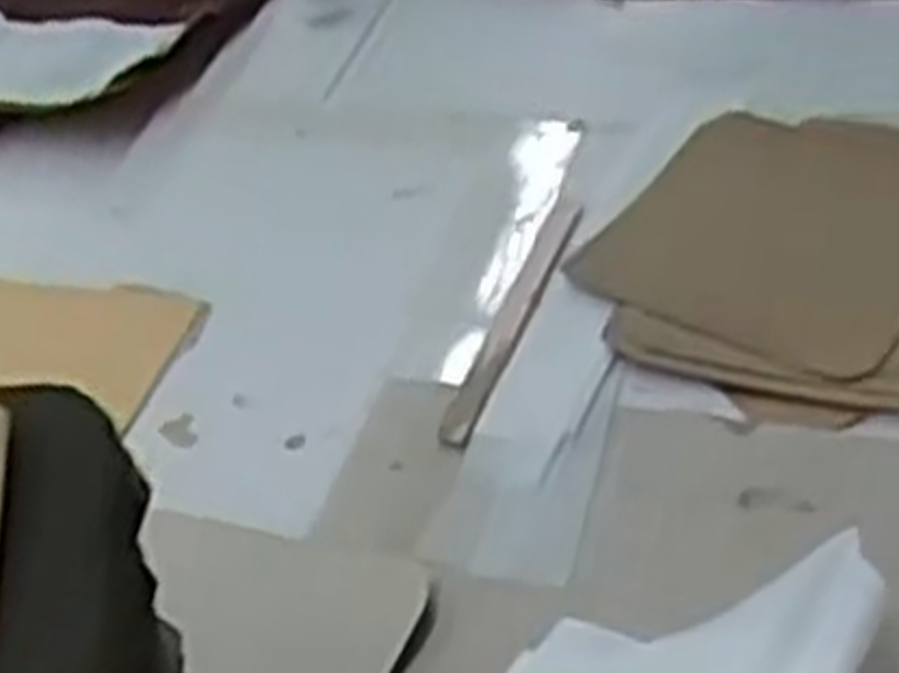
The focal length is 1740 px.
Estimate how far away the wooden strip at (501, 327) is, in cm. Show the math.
Edges: (569, 203), (447, 448)
Actual span ≈ 10.0 cm
Span in pixels = √((569 - 447)² + (448 - 203)²) = 274 px
Distance from the camera = focal length × actual span / span in pixels = 1740 × 10.0 / 274 = 63.5 cm
